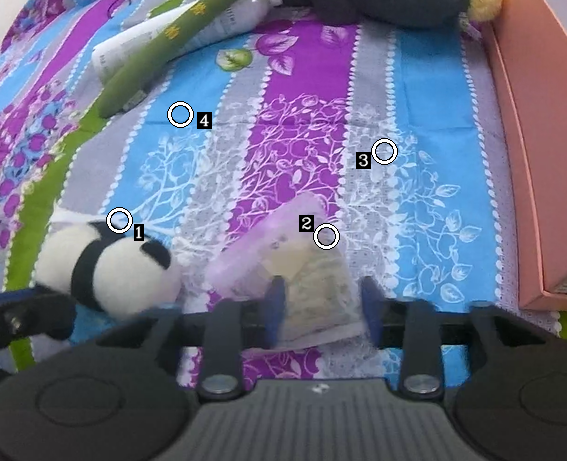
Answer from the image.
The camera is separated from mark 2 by 5.6 in.
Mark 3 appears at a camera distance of 9.8 in.
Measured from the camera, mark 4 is 12.2 in away.
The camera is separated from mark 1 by 10.4 in.
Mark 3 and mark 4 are 7.7 in apart.
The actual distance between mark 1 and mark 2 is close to 7.8 in.
